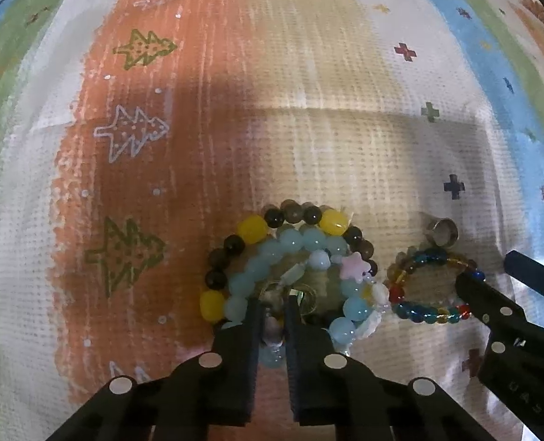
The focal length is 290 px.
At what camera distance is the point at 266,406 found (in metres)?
0.116

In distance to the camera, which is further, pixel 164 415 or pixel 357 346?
pixel 357 346

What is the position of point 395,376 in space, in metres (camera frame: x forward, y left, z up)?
(0.127, -0.066, -0.083)

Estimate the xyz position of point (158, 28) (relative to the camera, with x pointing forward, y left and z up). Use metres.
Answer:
(0.159, 0.079, 0.137)

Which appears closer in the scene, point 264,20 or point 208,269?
point 208,269

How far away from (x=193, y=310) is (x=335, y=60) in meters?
0.176

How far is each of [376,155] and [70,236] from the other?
171 millimetres

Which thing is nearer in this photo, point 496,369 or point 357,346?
point 496,369

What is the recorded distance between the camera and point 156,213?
0.427ft

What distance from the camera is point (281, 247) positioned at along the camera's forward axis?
134 millimetres

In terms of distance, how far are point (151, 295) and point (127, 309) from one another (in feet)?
0.044

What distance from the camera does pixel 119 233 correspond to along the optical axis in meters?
0.124

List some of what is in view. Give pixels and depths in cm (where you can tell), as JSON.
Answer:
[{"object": "cloth", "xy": [313, 116], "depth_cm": 15.6}, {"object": "pale-blue beaded bracelet", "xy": [294, 251]}]

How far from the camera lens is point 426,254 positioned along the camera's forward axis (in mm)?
145

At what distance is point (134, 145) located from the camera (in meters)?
0.137

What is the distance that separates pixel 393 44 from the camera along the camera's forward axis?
182 mm

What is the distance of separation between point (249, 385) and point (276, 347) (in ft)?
0.152

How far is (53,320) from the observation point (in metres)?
0.107
